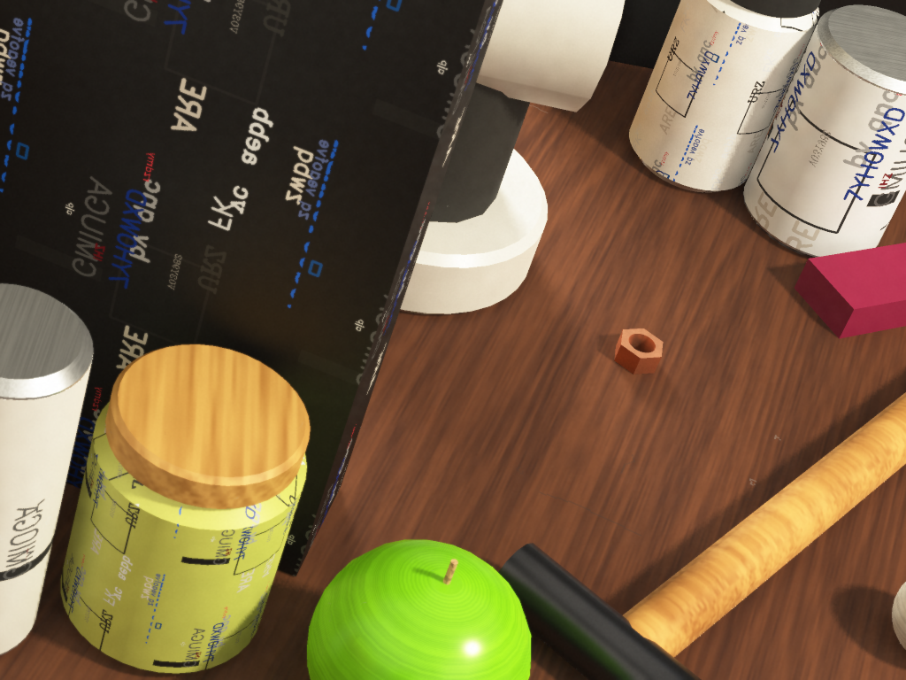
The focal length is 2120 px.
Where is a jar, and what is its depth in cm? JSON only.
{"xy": [185, 508], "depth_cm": 69.9}
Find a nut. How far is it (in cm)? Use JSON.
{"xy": [638, 351], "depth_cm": 95.1}
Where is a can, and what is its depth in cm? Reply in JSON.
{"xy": [837, 138], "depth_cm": 101.7}
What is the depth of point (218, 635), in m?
0.741
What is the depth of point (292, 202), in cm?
70.4
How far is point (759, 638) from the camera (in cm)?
84.8
